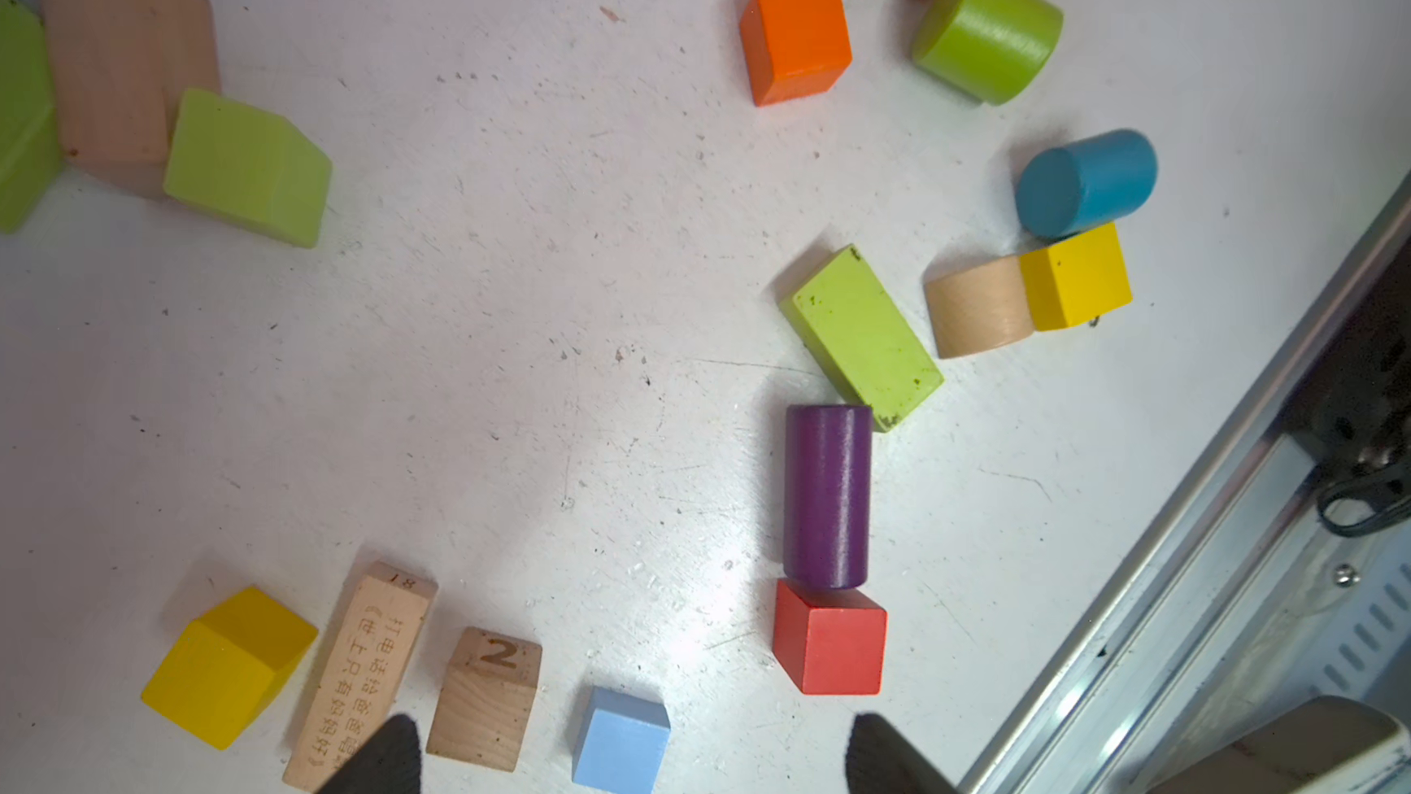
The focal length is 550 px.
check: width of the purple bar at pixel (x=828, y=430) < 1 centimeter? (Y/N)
N
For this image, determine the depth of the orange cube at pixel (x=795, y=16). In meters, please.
0.179 meters
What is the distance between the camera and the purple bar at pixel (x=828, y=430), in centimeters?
18.4 centimeters
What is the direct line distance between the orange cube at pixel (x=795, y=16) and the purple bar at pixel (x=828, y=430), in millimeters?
128 millimeters
